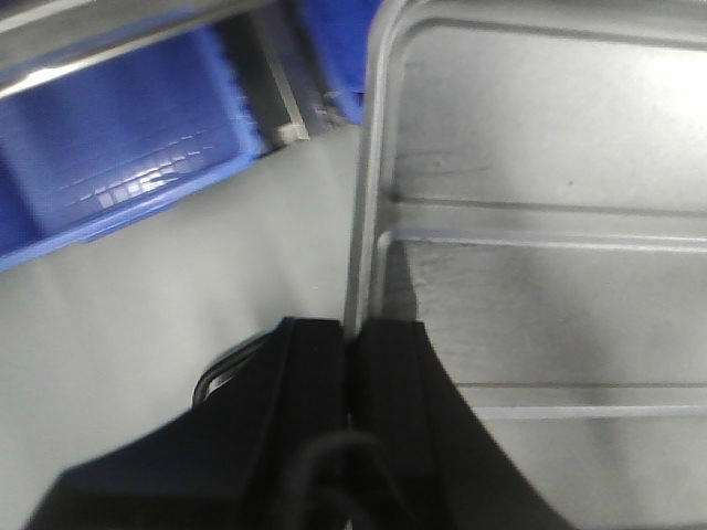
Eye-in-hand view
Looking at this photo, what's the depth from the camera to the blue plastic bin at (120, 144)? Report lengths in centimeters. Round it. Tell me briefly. The blue plastic bin at (120, 144) sits 95cm from the camera.
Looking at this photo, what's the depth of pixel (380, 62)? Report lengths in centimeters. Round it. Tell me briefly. Pixel (380, 62) sits 13cm from the camera.
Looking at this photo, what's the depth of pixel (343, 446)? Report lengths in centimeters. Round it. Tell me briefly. Pixel (343, 446) sits 8cm from the camera.
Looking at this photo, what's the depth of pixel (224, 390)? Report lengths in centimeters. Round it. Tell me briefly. Pixel (224, 390) sits 9cm from the camera.
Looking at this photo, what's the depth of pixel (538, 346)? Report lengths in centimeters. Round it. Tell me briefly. Pixel (538, 346) sits 16cm from the camera.
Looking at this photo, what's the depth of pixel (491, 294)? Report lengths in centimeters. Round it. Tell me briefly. Pixel (491, 294) sits 15cm from the camera.
